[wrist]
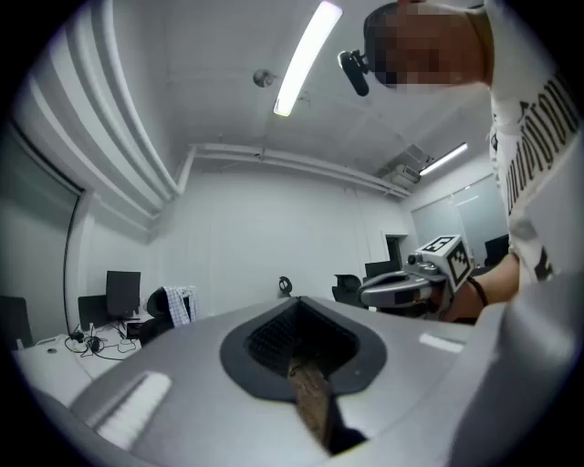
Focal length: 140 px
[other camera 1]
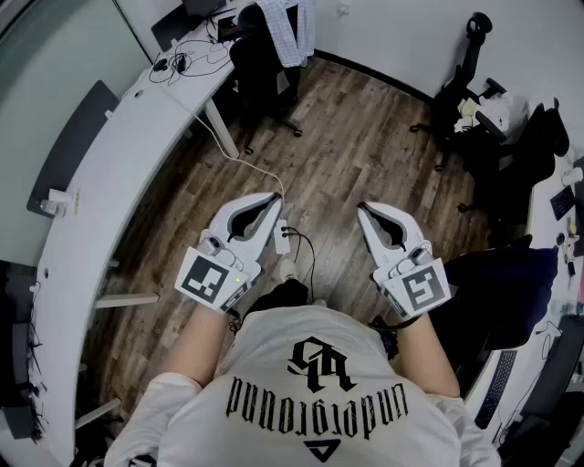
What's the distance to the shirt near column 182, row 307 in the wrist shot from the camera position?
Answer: 56 cm
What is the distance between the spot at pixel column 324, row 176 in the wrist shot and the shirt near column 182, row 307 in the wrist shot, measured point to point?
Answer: 299 cm
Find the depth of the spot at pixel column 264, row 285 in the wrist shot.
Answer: 177 cm
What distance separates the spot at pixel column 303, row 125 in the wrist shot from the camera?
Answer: 190 cm
